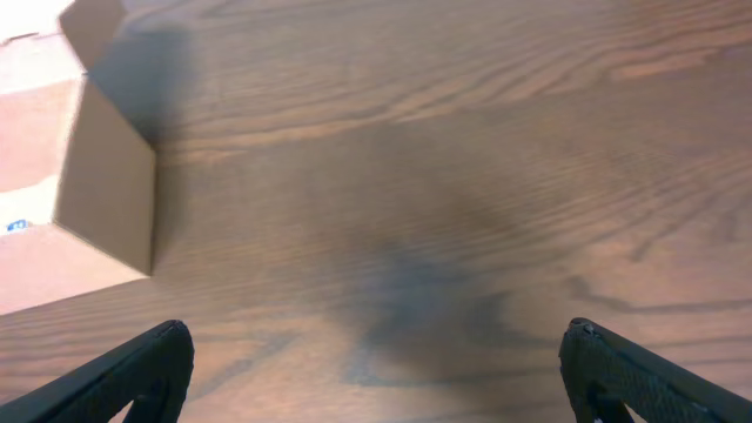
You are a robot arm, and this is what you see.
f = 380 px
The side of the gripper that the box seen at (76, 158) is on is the left.
